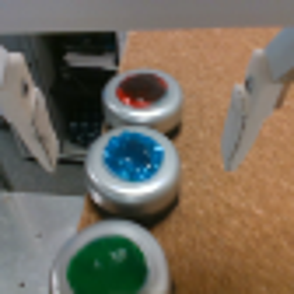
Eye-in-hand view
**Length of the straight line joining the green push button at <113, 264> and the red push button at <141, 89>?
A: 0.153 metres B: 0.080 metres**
A

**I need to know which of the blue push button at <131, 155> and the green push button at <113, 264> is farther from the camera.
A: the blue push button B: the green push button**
A

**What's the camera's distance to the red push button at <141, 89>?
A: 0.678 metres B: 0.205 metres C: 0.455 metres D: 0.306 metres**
D

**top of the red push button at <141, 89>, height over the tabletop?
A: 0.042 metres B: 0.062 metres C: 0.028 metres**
A

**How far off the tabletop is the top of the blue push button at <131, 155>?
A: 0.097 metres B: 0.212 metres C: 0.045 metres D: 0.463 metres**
C

